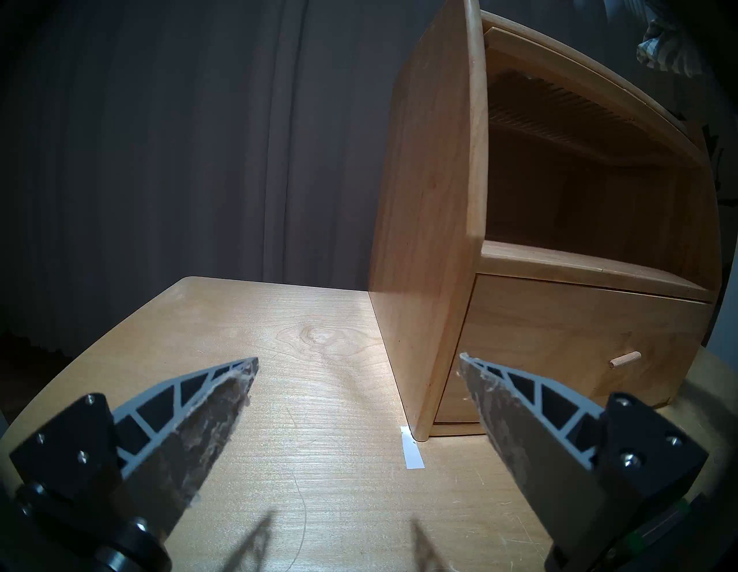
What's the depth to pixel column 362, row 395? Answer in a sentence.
In camera coordinates, pixel column 362, row 395 has a depth of 28 centimetres.
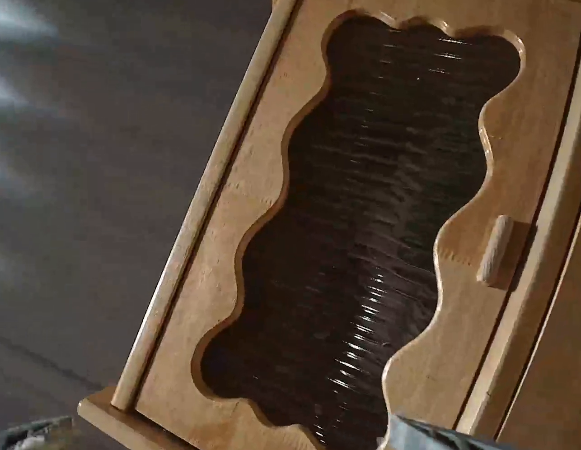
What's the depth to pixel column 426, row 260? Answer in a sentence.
In camera coordinates, pixel column 426, row 260 has a depth of 28 centimetres.
